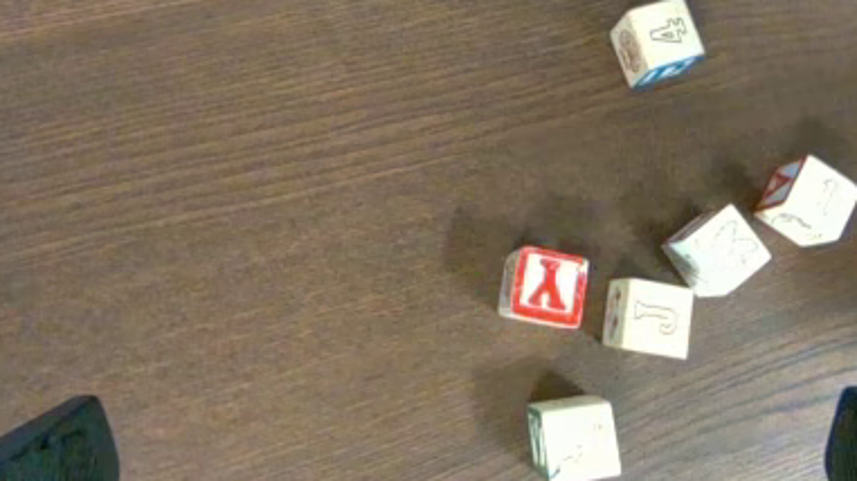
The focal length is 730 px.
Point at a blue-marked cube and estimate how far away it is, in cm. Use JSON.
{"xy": [651, 37], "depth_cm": 34.4}
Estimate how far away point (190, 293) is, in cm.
32.1
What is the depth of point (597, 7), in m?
0.378
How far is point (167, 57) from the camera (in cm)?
34.1
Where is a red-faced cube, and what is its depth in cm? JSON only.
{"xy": [547, 275], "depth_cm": 31.3}
